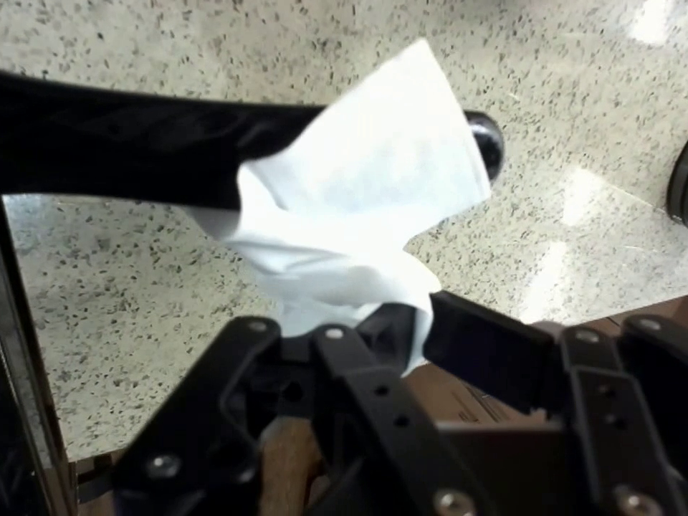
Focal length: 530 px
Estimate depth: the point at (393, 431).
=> I'd estimate 8.3 cm.
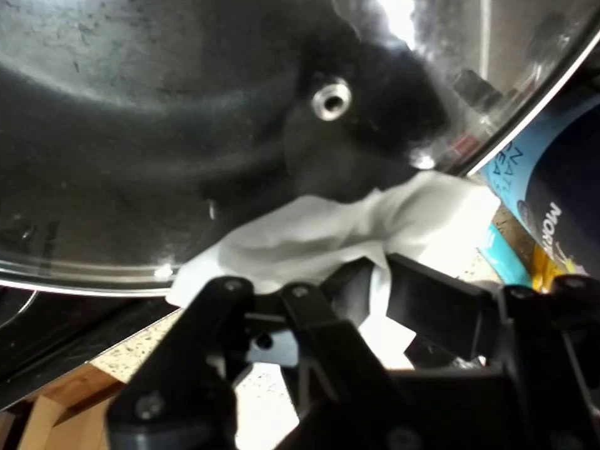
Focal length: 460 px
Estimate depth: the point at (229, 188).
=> I'd estimate 17.7 cm.
